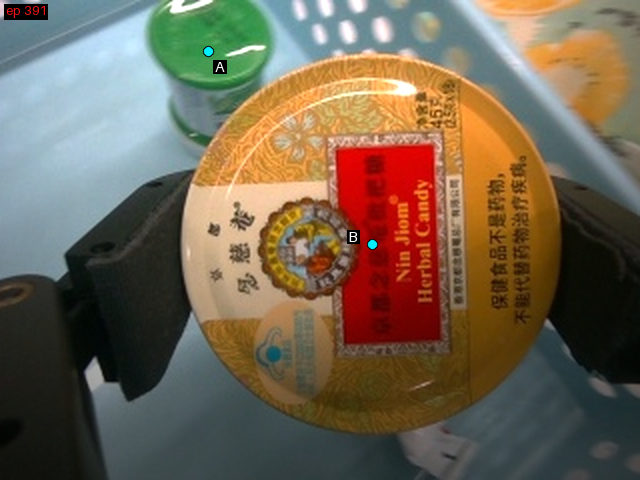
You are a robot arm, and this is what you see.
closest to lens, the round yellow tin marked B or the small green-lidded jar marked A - The round yellow tin
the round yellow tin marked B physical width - 6.3 cm
